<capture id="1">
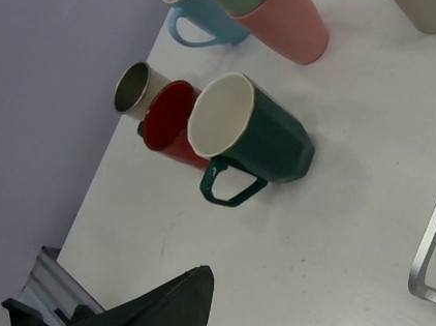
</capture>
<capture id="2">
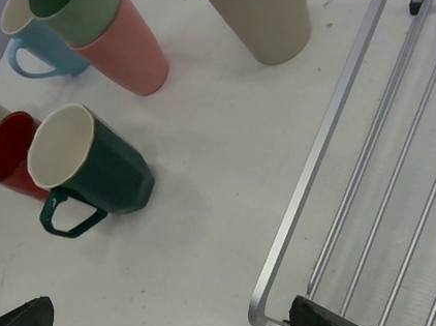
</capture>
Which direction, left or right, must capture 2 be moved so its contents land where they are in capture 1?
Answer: right
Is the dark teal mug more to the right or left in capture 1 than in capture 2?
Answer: right
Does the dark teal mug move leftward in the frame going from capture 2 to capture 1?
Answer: no
